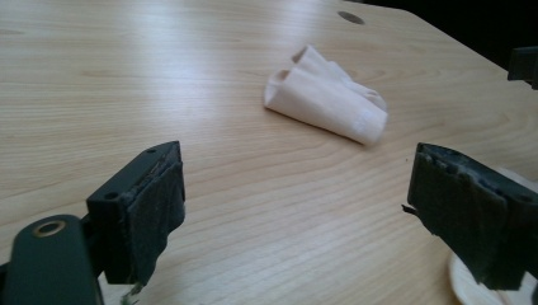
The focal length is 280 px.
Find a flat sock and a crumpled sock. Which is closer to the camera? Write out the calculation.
Flat sock: at (466, 286), depth ≈ 14.3 cm
Crumpled sock: at (324, 95), depth ≈ 19.9 cm
Comparison: 14.3 < 19.9
Answer: flat sock
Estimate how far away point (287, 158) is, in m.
0.180
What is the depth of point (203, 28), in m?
0.282
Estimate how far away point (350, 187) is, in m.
0.177
